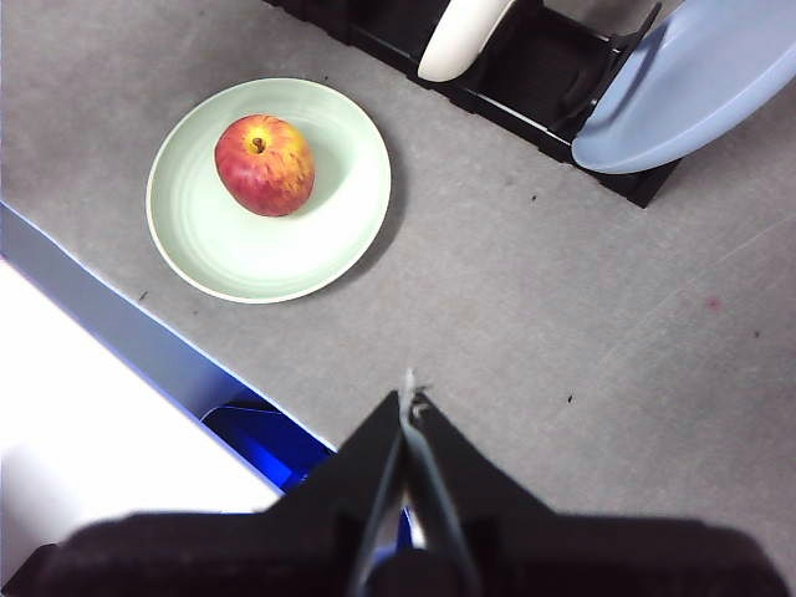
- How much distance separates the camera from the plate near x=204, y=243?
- roughly 0.462 m
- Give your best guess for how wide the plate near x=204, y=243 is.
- roughly 0.198 m
